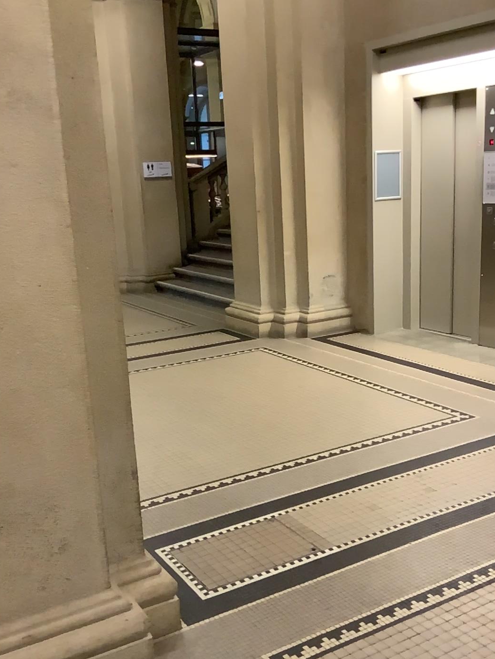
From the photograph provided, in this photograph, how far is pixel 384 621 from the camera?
266 cm

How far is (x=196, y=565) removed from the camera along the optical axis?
3144mm

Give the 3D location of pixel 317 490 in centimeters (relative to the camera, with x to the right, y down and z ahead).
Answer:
(35, 82, 382)

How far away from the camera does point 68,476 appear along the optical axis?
7.73ft

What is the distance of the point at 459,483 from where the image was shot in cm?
378

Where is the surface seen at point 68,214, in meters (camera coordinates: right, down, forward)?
(-0.53, -0.35, 2.29)

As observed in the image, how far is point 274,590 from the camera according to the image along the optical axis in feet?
9.59

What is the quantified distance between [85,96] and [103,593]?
1.59 meters

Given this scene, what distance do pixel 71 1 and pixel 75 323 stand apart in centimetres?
97

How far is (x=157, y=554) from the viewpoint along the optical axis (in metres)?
3.25

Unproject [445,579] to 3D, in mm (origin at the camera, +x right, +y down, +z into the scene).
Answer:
(773, 980, 2914)

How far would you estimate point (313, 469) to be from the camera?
162 inches

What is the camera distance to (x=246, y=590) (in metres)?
2.93

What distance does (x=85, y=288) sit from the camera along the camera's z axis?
2.32 meters
